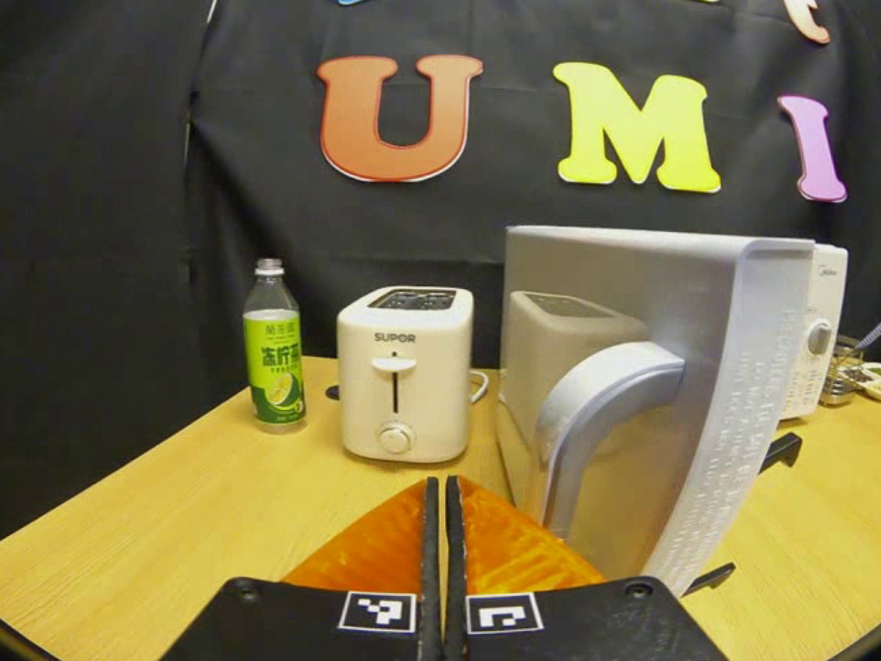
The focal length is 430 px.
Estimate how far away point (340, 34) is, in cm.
72.7
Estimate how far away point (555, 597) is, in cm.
6.5
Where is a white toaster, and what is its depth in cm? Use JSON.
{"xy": [409, 320], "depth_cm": 37.5}
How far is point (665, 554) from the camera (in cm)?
11.8
